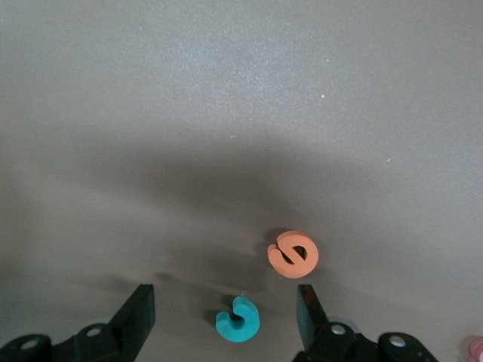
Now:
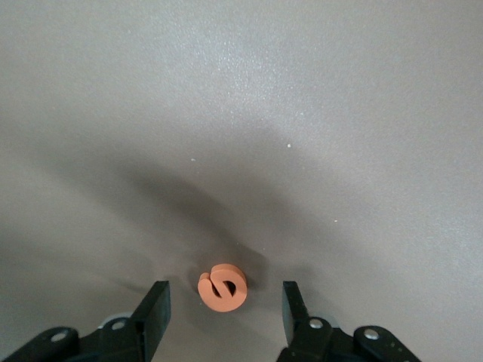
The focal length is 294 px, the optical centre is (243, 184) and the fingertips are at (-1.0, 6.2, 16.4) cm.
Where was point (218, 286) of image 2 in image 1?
[288, 253]
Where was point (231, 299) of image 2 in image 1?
[304, 263]
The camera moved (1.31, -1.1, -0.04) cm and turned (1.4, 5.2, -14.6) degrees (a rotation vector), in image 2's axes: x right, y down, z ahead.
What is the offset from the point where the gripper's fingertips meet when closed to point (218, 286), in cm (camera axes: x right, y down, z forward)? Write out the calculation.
In image 1: (288, 253)
Lens distortion: small
Without the rotation = (288, 253) rotated by (-1.4, -5.2, 14.6) degrees = (242, 266)
Shift in x = 242 − 218 = 24 px
Pixels from centre = 242 − 243 = -1 px
Depth = (focal length × move right − pixels from centre × move ahead) ÷ shift = (294 × 1.31 − (-1) × (-0.04)) ÷ 24 = (385.14 − 0.04) ÷ 24 = 385.1 ÷ 24 = 16.0 cm
Right of the camera = (x − centre x) × depth ÷ focal length = (218 − 243) × 16.0 ÷ 294 = -1.4 cm
Down from the camera = (y − centre y) × depth ÷ focal length = (286 − 184) × 16.0 ÷ 294 = 5.6 cm
From the fingertips = (right, down, depth) − fingertips = (-1.4, 5.6, 16.0) − (-1.0, 6.2, 16.4) = (-0.4, -0.6, -0.4) cm
Between the fingers? yes
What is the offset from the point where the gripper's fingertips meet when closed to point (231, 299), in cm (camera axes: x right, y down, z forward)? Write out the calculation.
In image 1: (304, 263)
Lens distortion: small
Without the rotation = (304, 263) rotated by (-1.4, -5.2, 14.6) degrees = (255, 279)
Shift in x = 255 − 231 = 24 px
Pixels from centre = 255 − 243 = 12 px
Depth = (focal length × move right − pixels from centre × move ahead) ÷ shift = (294 × 1.31 − 12 × (-0.04)) ÷ 24 = (385.14 − (-0.48)) ÷ 24 = 385.62 ÷ 24 = 16.1 cm
Right of the camera = (x − centre x) × depth ÷ focal length = (231 − 243) × 16.1 ÷ 294 = -0.7 cm
Down from the camera = (y − centre y) × depth ÷ focal length = (299 − 184) × 16.1 ÷ 294 = 6.3 cm
From the fingertips = (right, down, depth) − fingertips = (-0.7, 6.3, 16.1) − (-1.0, 6.2, 16.4) = (0.3, 0.1, -0.3) cm
Between the fingers? yes
